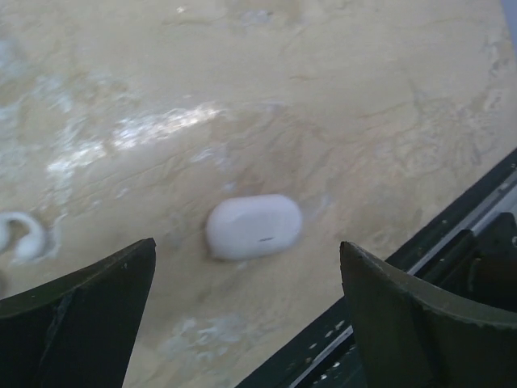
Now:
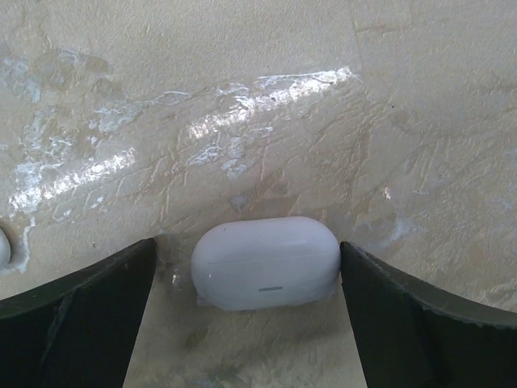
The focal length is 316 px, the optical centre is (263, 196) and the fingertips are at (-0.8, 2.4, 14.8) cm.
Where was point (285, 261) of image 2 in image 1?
[272, 220]
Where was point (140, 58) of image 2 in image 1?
[153, 84]
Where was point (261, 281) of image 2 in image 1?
[259, 235]
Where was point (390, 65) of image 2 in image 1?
[309, 100]
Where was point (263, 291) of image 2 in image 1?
[261, 241]
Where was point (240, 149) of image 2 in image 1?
[226, 151]
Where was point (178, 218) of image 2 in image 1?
[187, 202]
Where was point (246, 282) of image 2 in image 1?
[250, 236]
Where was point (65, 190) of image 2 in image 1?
[93, 184]
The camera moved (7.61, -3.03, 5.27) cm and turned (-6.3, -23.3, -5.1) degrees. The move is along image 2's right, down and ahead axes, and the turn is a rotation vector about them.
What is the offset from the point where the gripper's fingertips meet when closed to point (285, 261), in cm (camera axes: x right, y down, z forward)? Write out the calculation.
In image 1: (272, 220)
Lens distortion: small
With the camera's turn undone = (272, 220) rotated by (6.3, 23.3, 5.1) degrees = (409, 192)
Parallax in x = 409 - 285 = 124 px
Pixels from centre = 409 - 263 = 146 px
Depth = (focal length · move right - pixels from centre · move ahead) / parallax = (316 · 7.61 - 146 · 5.27) / 124 = (2404.76 - 769.42) / 124 = 1635.34 / 124 = 13.2 cm
Right of the camera = (x - centre x) · depth / focal length = (285 - 263) · 13.2 / 316 = 0.9 cm
Down from the camera = (y - centre y) · depth / focal length = (261 - 196) · 13.2 / 316 = 2.7 cm
From the fingertips = (right, down, depth) - fingertips = (0.9, 2.7, 13.2) - (-0.8, 2.4, 14.8) = (1.7, 0.3, -1.6) cm
Between the fingers? maybe
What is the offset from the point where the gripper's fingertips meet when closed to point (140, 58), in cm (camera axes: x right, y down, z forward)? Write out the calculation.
In image 1: (153, 84)
Lens distortion: small
With the camera's turn undone = (153, 84) rotated by (6.3, 23.3, 5.1) degrees = (296, 46)
Parallax in x = 296 - 140 = 156 px
Pixels from centre = 296 - 263 = 33 px
Depth = (focal length · move right - pixels from centre · move ahead) / parallax = (316 · 7.61 - 33 · 5.27) / 156 = (2404.76 - 173.91) / 156 = 2230.85 / 156 = 14.3 cm
Right of the camera = (x - centre x) · depth / focal length = (140 - 263) · 14.3 / 316 = -5.6 cm
Down from the camera = (y - centre y) · depth / focal length = (58 - 196) · 14.3 / 316 = -6.2 cm
From the fingertips = (right, down, depth) - fingertips = (-5.6, -6.2, 14.3) - (-0.8, 2.4, 14.8) = (-4.8, -8.6, -0.5) cm
Between the fingers? no
